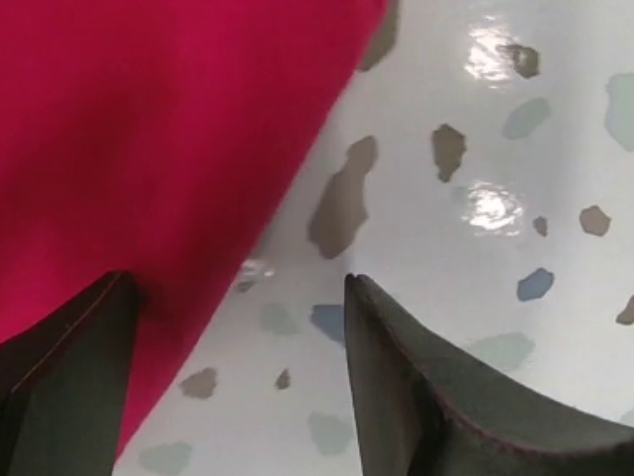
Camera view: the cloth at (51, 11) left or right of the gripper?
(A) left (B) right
(A)
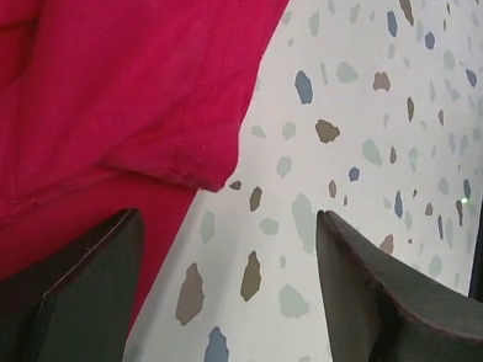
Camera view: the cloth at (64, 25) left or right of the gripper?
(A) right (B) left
(B)
